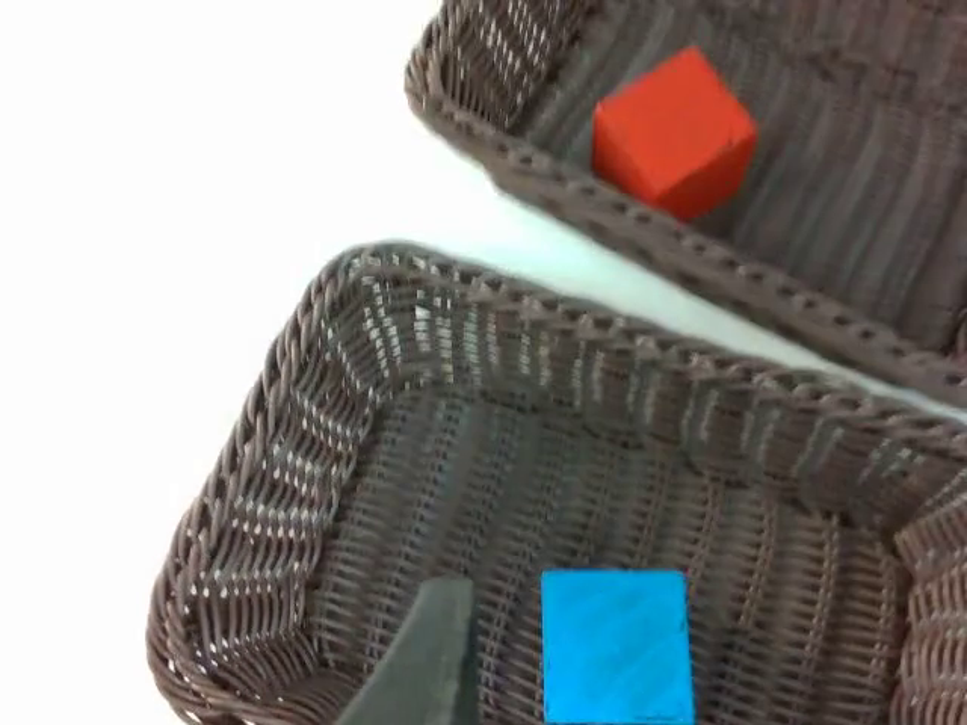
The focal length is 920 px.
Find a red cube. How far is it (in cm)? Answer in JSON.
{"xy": [671, 133], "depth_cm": 38.0}
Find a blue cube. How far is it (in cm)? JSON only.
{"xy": [615, 645], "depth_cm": 31.3}
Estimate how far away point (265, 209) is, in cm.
45.7
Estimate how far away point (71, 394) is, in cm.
42.6
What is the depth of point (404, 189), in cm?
45.7
